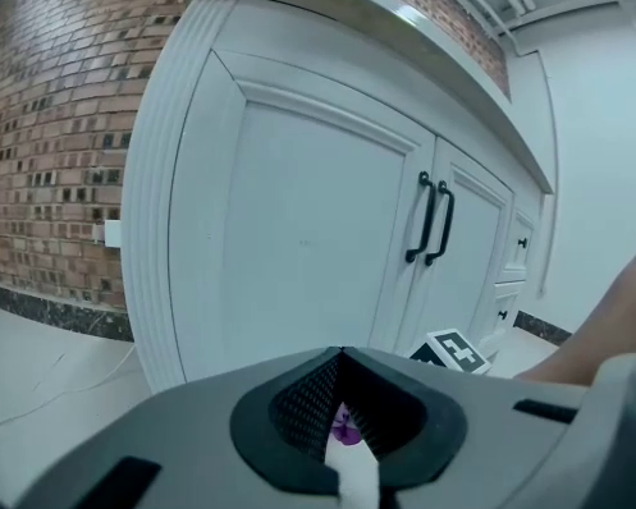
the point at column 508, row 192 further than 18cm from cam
Yes
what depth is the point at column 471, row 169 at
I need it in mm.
248mm
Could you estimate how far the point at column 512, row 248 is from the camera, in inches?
14.2in
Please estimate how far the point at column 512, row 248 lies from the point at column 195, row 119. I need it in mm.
661mm
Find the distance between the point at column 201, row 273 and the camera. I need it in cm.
17.0cm
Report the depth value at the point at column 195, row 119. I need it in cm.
13.7cm
